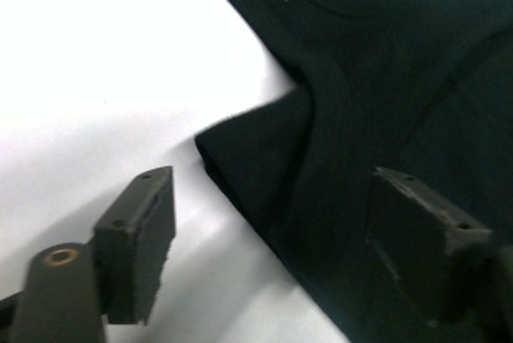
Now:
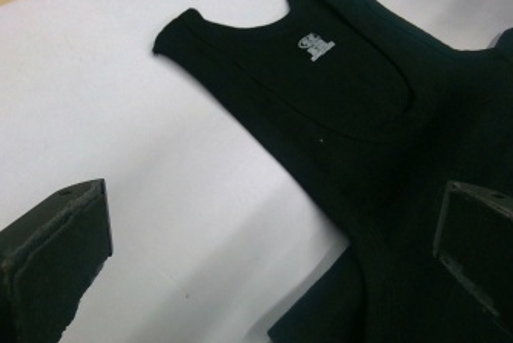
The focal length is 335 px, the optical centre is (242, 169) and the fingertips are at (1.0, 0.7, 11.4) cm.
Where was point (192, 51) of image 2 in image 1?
out of view
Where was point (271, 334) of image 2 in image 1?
[200, 137]
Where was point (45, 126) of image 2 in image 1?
out of view
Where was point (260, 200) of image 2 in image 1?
[217, 41]
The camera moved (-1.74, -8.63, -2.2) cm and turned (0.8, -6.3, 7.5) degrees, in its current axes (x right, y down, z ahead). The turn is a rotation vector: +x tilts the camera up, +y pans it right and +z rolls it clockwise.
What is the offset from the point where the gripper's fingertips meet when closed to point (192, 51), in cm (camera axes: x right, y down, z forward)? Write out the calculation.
Same point in image 1: out of view, so can't triangulate
Depth ≈ 25.0 cm
Right of the camera = (x - centre x) * depth / focal length = (192 - 242) * 25.0 / 335 = -3.7 cm
Down from the camera = (y - centre y) * depth / focal length = (51 - 169) * 25.0 / 335 = -8.8 cm
From the fingertips = (right, down, depth) - fingertips = (-3.7, -8.8, 25.0) - (1.0, 0.7, 11.4) = (-4.7, -9.5, 13.6) cm
Is that point where the fingertips would close? no
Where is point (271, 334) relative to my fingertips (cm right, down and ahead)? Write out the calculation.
Same point in image 1: (200, 137)
Lens distortion: small
With the camera's turn undone = (200, 137) rotated by (-0.8, 6.3, -7.5) degrees = (234, 145)
Shift in y = 145 - 334 = -189 px
Pixels from centre = 145 - 169 = -24 px
Depth = (focal length * move down - pixels from centre * move ahead) / shift = (335 * (-8.63) - (-24) * (-2.2)) / (-189) = (-2891.05 - 52.8) / (-189) = -2943.85 / (-189) = 15.6 cm
Right of the camera = (x - centre x) * depth / focal length = (271 - 242) * 15.6 / 335 = 1.4 cm
Down from the camera = (y - centre y) * depth / focal length = (334 - 169) * 15.6 / 335 = 7.7 cm
From the fingertips = (right, down, depth) - fingertips = (1.4, 7.7, 15.6) - (1.0, 0.7, 11.4) = (0.4, 7.0, 4.2) cm
Is that point where the fingertips would close? no
